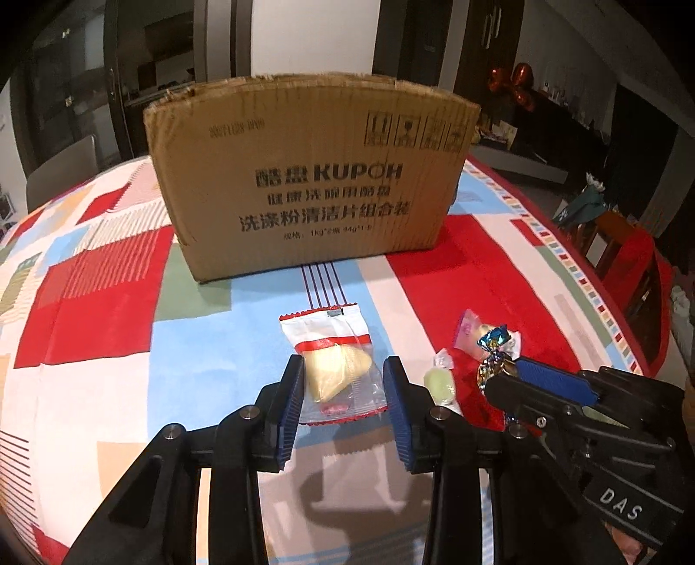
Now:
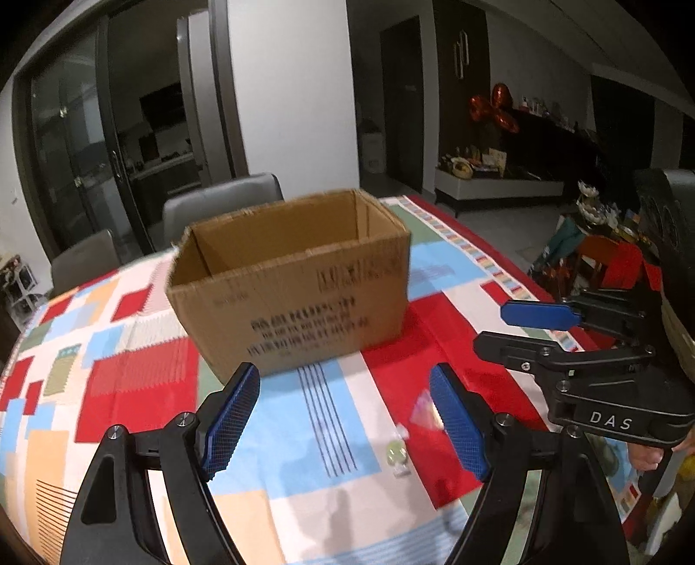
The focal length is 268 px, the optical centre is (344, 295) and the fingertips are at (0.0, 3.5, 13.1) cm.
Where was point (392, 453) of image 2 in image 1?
[432, 387]
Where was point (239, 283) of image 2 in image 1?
[258, 102]
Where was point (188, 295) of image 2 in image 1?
[176, 116]
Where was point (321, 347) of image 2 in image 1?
[341, 235]
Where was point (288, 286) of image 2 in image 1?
[324, 123]
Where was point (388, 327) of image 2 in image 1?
[426, 227]
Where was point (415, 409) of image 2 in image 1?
[459, 331]
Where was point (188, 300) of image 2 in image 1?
[174, 125]
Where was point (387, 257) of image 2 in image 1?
[451, 126]
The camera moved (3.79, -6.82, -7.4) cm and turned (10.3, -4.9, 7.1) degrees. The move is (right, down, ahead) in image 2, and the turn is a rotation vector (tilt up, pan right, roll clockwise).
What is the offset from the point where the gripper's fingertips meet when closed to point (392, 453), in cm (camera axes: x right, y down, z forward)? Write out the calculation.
In image 1: (432, 387)
Lens distortion: noticeable, but triangulation still works here
Corrected for the turn = (432, 387) rotated by (-10.3, 4.9, -7.1) degrees = (482, 435)
Shift in x = 482 - 392 = 90 px
Pixels from centre = 482 - 344 = 138 px
Depth = (focal length * move right - pixels from centre * move ahead) / shift = (268 * 3.79 - 138 * (-7.4)) / 90 = (1015.72 - (-1021.2)) / 90 = 2036.92 / 90 = 22.6 cm
Right of the camera ≈ 4.7 cm
Down from the camera ≈ 15.4 cm
Offset = (right, down, depth) - fingertips = (4.7, 15.4, 22.6) - (0.0, 3.5, 13.1) = (4.7, 11.9, 9.5) cm
Between the fingers? no
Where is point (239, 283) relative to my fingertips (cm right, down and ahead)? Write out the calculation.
In image 1: (258, 102)
Lens distortion: too large to triangulate
Depth ≈ 20.9 cm
Right of the camera ≈ -8.6 cm
Down from the camera ≈ -1.0 cm
Offset = (right, down, depth) - fingertips = (-8.6, -1.0, 20.9) - (0.0, 3.5, 13.1) = (-8.6, -4.5, 7.8) cm
Between the fingers? no
